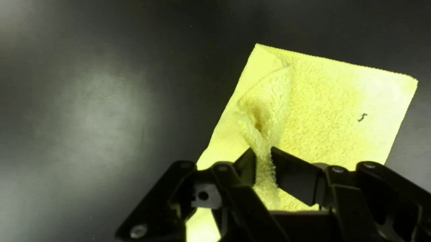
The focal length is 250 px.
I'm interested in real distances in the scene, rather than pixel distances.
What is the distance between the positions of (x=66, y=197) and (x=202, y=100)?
0.221 metres

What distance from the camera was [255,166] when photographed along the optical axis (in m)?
0.150

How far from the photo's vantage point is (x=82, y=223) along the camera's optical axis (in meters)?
0.314

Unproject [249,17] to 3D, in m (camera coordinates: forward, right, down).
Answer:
(0.242, 0.032, -0.103)

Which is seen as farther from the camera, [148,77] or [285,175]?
[148,77]

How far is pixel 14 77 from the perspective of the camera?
31.0 centimetres

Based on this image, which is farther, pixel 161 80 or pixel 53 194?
pixel 53 194

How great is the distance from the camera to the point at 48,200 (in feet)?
1.056

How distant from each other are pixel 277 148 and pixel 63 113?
265 millimetres

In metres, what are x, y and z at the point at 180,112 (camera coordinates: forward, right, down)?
(0.271, -0.039, -0.010)

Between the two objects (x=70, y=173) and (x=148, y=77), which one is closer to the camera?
(x=148, y=77)

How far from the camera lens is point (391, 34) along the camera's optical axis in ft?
0.717

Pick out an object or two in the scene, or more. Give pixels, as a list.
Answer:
- yellow towel (319, 117)

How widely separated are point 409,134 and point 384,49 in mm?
82

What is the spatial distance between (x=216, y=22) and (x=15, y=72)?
260 mm

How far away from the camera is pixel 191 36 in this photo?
0.256 meters

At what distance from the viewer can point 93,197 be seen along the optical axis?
30.7 centimetres

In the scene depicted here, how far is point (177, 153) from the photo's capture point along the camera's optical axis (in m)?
0.279
